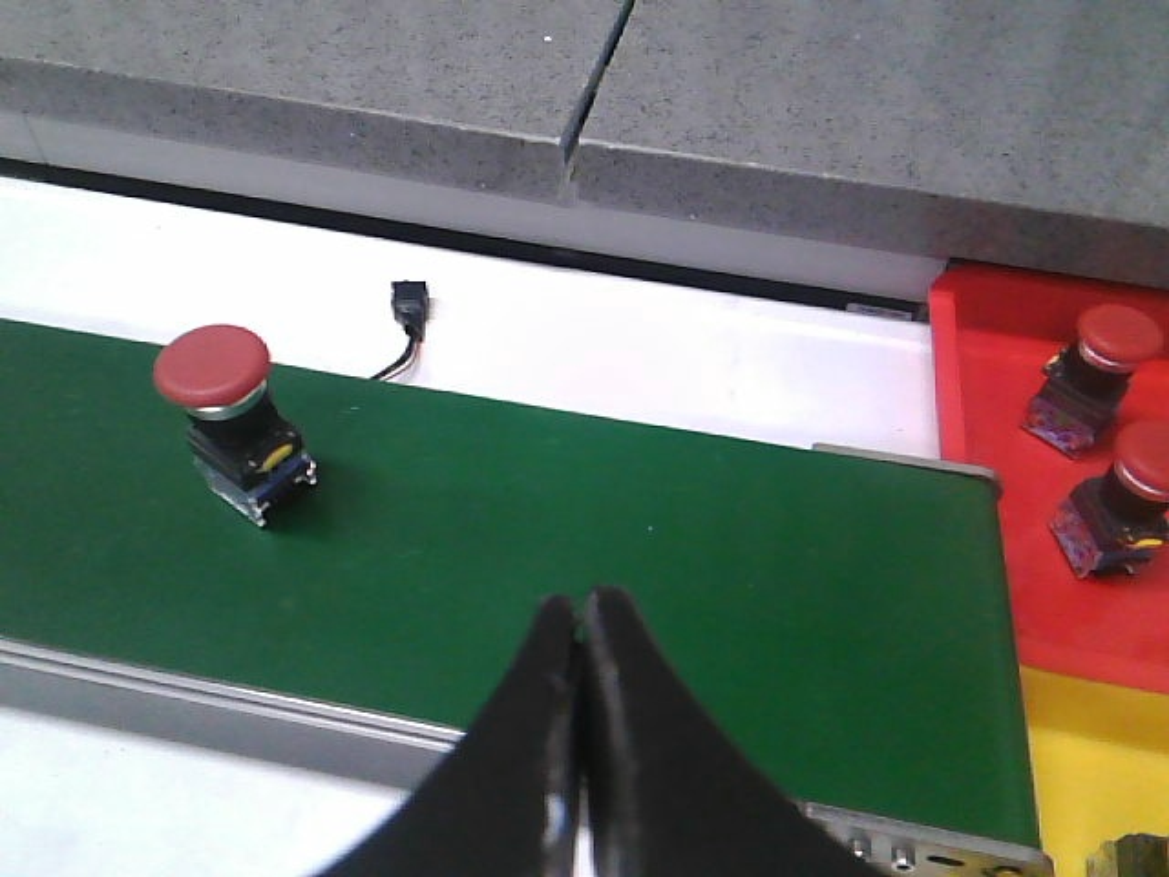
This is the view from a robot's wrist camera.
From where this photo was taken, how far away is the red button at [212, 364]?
about 31.2 centimeters

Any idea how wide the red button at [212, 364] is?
about 3.8 centimeters

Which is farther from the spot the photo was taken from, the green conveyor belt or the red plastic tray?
the red plastic tray

